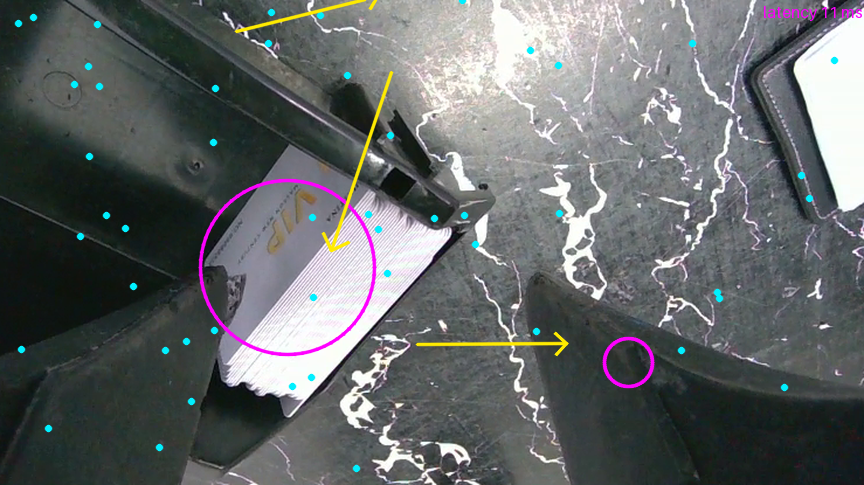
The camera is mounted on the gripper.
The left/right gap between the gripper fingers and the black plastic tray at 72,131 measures 10.7 centimetres left.
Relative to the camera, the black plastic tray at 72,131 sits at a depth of 17.7 centimetres.
